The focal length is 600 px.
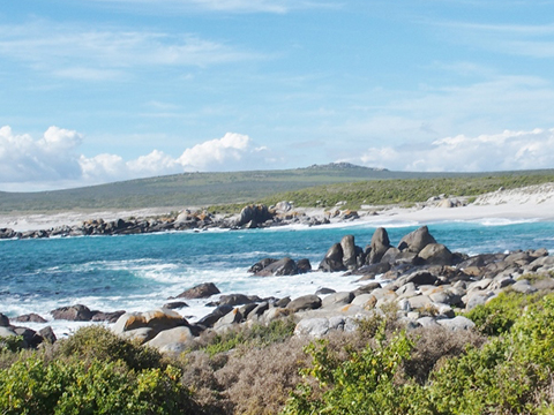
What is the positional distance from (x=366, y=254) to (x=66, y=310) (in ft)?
55.7

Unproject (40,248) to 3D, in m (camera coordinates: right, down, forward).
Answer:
(-21.41, 3.74, 54.25)

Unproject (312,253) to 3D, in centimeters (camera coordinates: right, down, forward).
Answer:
(238, 308, 3994)

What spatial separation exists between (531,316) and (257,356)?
3.76 m

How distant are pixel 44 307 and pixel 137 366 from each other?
56.4 feet

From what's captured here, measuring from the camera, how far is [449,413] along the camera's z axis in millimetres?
5419

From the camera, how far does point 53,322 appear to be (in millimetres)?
20458

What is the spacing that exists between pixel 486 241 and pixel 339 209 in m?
38.5

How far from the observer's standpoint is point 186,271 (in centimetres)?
3261

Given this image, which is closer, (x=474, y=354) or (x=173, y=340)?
(x=474, y=354)

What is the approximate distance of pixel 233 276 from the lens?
101ft

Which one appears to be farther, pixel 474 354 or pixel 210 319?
pixel 210 319

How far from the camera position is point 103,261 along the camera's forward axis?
40.3 m

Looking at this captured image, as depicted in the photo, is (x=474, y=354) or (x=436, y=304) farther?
(x=436, y=304)

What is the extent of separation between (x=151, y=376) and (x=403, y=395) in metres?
2.65

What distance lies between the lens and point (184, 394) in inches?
265

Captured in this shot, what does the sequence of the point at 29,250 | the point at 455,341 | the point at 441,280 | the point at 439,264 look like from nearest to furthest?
the point at 455,341
the point at 441,280
the point at 439,264
the point at 29,250

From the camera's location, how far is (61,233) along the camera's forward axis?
75.1m

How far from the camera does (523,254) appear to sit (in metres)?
27.2

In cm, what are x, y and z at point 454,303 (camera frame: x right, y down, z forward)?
(509, 277, 1699)

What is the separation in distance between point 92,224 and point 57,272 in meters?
43.7

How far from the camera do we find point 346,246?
1287 inches

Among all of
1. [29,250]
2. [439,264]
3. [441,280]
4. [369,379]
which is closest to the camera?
[369,379]
